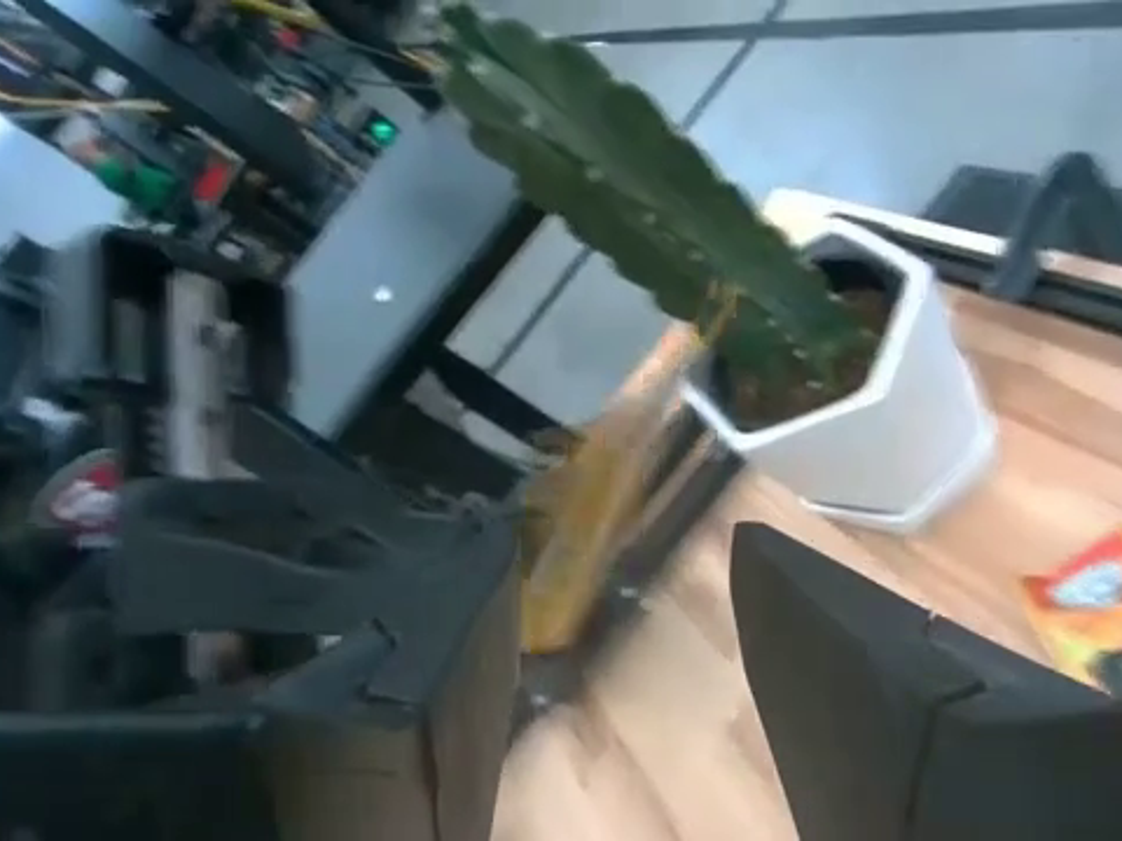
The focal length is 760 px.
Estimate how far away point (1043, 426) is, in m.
0.43
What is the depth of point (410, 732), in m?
0.05
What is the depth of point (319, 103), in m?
3.59
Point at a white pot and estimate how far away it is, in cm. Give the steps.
Pixel: (877, 456)
Endpoints: (784, 485), (942, 304)
Apparent size = sqrt((942 - 784)^2 + (485 - 304)^2) = 240 px
True size ≈ 12.7 cm
Depth = focal length * true size / apparent size = 760 * 12.7 / 240 = 40.2 cm
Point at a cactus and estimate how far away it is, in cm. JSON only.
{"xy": [571, 127], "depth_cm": 30.0}
